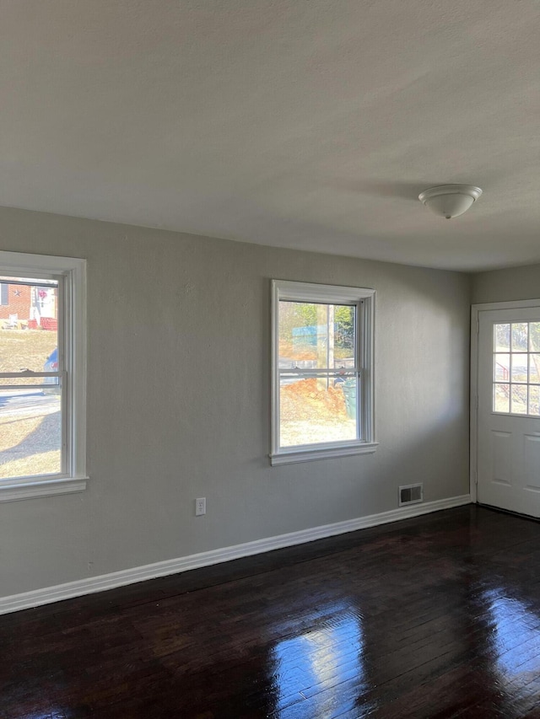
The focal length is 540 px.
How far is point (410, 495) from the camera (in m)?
5.05
